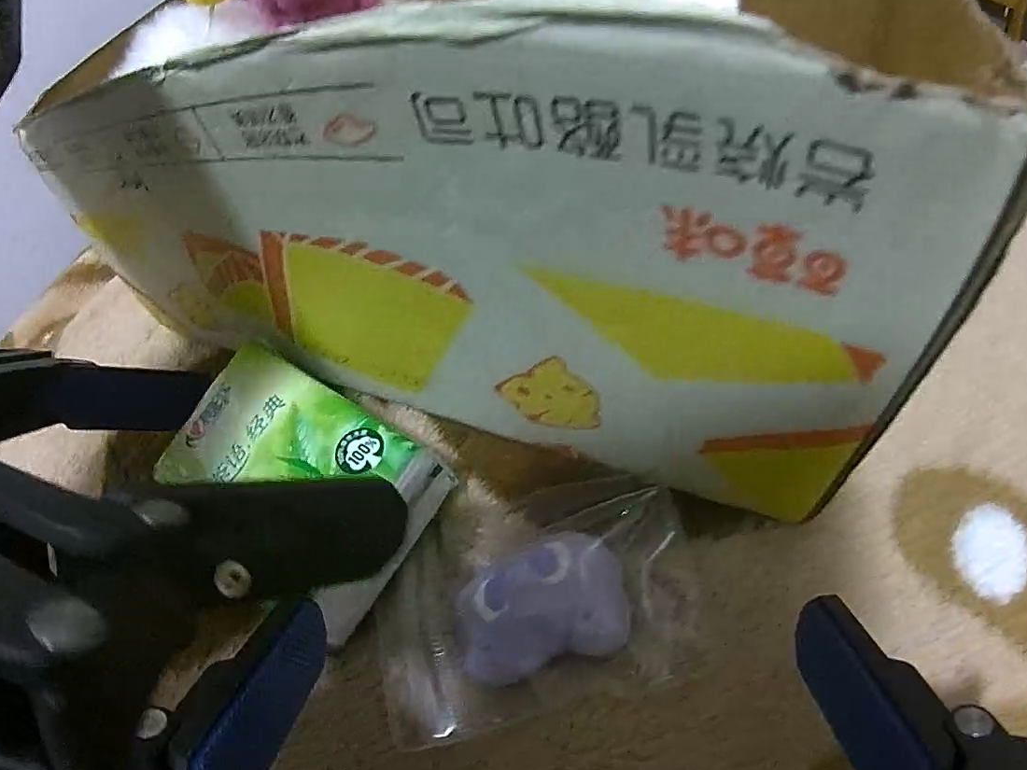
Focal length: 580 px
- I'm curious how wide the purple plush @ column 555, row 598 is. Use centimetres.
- About 2.5 cm
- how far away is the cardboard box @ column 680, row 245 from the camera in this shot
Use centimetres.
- About 7.2 cm
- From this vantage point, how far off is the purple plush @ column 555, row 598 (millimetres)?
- About 122 mm
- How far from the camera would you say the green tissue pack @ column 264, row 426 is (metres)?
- About 0.131 m
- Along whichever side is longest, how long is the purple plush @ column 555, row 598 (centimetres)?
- About 3.9 cm
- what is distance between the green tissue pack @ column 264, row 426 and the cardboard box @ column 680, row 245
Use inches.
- About 4.3 in
